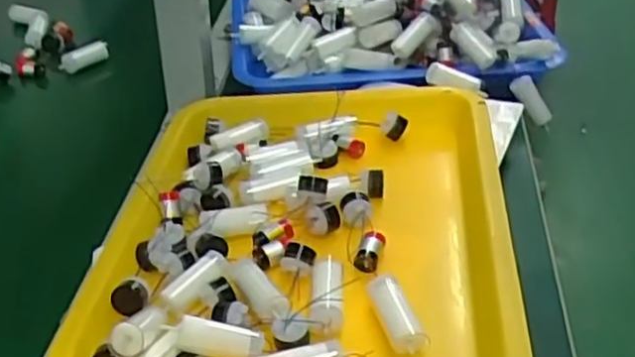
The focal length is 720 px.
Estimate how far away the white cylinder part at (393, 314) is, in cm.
41.4
